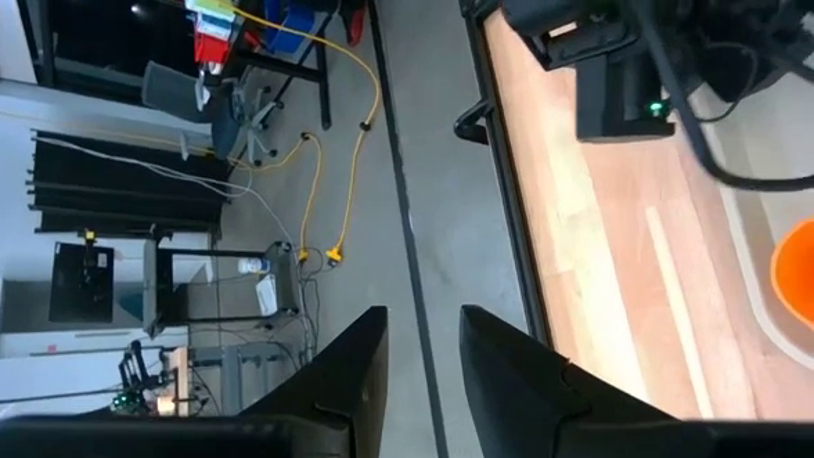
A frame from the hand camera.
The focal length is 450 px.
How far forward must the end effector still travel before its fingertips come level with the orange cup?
7.8 inches
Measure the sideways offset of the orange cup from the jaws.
11.2 inches to the right
